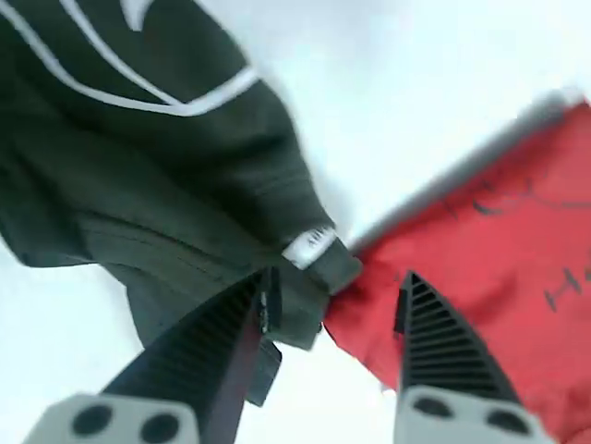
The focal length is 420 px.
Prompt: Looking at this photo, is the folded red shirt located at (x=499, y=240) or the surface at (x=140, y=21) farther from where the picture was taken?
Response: folded red shirt located at (x=499, y=240)

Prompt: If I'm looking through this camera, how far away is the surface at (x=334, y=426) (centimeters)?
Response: 23.9

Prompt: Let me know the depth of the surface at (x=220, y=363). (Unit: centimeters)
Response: 9.2

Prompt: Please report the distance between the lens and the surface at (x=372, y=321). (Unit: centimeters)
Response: 18.3

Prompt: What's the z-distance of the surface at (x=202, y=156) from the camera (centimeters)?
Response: 16.1

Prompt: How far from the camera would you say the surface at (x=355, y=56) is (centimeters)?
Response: 16.4

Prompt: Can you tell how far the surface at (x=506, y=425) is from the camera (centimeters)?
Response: 7.2

